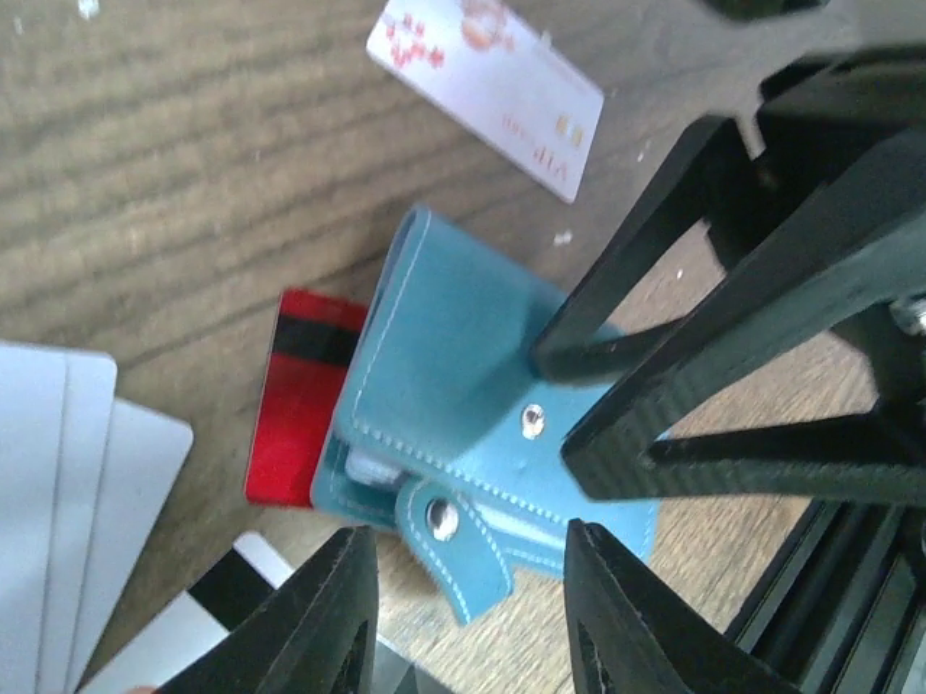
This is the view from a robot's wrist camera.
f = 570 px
1. Is the card holder at pixel (442, 454) or the white card at pixel (149, 441) located farther from the gripper's fingertips?
white card
2. Answer up or down. In the frame, which way is the white card at pixel (149, 441) from the red card at pixel (316, 331)?
down
3. Determine if the white card at pixel (149, 441) sits right or left of the red card at pixel (316, 331) in the picture.
left
4. Would going 3cm forward take the gripper's fingertips beyond the red card at pixel (316, 331)?
no
